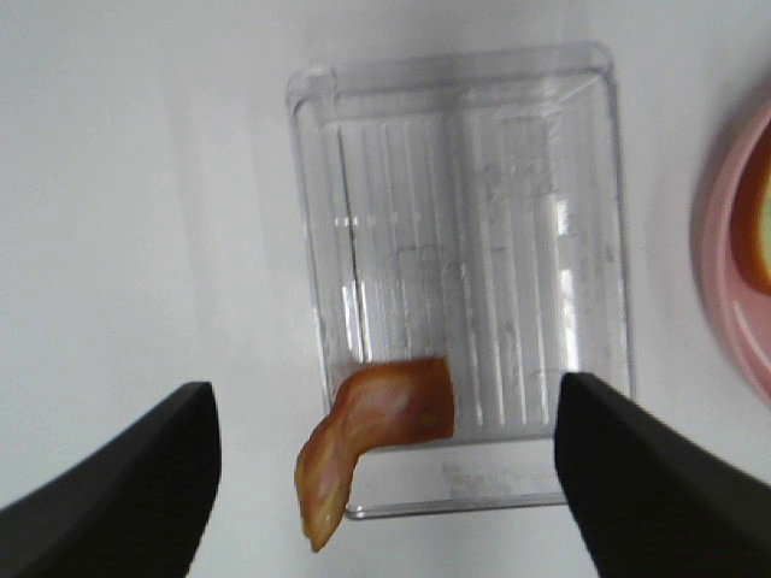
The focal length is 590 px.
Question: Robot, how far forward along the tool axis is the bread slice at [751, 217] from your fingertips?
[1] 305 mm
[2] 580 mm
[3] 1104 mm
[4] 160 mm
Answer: [4] 160 mm

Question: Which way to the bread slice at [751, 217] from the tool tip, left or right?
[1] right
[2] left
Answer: [1] right

